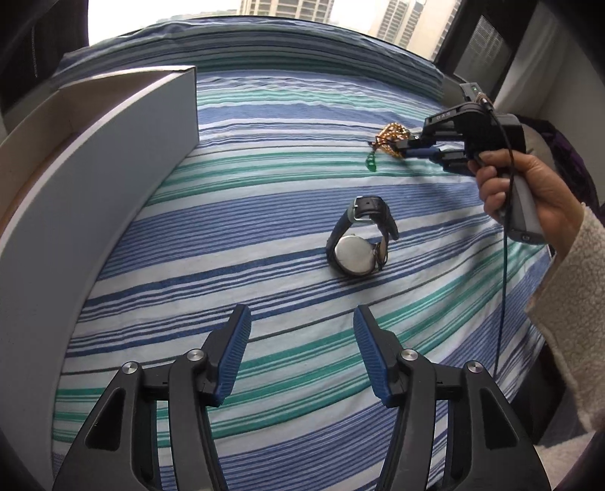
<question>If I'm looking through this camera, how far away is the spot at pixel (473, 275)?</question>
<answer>22.3 centimeters</answer>
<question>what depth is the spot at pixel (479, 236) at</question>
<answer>26.2 centimeters</answer>
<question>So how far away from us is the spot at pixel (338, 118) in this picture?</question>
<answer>33.1 centimeters</answer>
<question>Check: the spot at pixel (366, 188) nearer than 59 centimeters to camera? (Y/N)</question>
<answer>Y</answer>
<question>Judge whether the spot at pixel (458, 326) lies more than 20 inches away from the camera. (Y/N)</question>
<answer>N</answer>
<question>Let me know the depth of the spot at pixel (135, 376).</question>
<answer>5.6 centimeters</answer>
